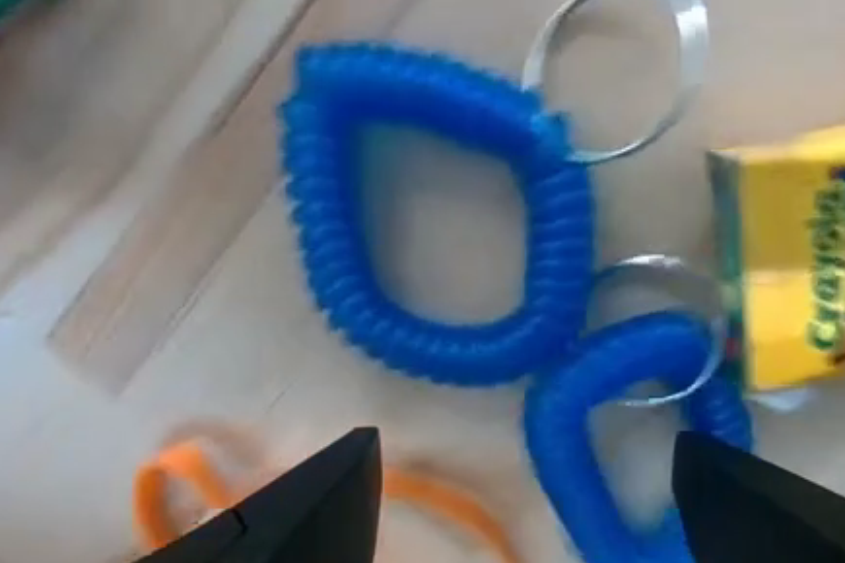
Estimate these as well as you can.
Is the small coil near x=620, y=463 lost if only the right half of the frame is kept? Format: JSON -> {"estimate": "no"}
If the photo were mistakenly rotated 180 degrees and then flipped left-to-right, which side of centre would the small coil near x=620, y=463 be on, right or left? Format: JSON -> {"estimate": "right"}
